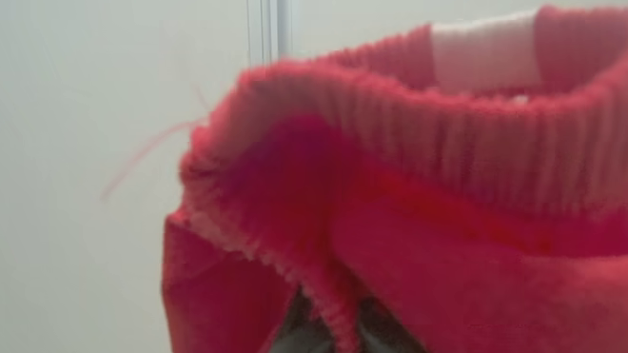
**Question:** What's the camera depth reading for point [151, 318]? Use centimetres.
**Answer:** 61.8 centimetres

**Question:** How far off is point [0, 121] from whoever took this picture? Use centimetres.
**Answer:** 55.2 centimetres

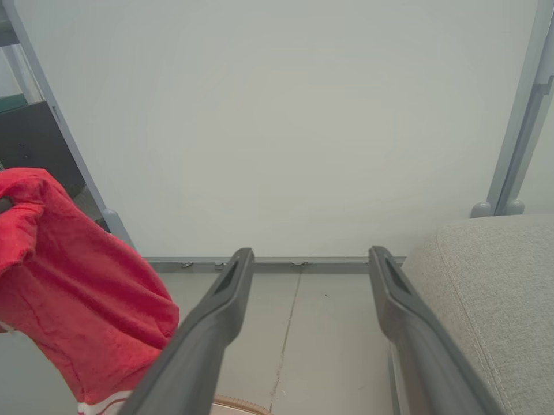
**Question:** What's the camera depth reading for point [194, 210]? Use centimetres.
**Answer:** 76.5 centimetres

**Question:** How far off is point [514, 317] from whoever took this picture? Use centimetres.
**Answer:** 22.4 centimetres

